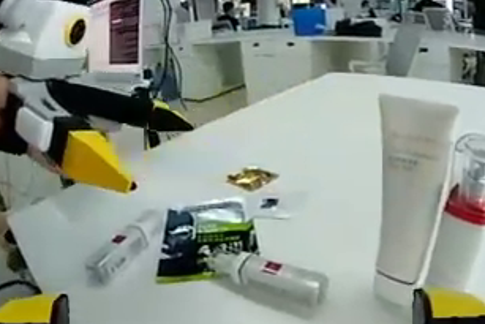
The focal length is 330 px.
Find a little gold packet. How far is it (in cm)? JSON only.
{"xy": [250, 179], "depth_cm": 54.0}
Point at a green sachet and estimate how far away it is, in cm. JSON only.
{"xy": [207, 237], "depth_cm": 40.1}
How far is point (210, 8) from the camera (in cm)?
564.3
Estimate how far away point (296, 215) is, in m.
0.43
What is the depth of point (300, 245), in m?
0.37
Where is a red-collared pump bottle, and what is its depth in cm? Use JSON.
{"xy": [463, 217], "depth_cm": 18.3}
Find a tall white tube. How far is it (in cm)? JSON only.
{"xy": [413, 193], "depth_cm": 22.3}
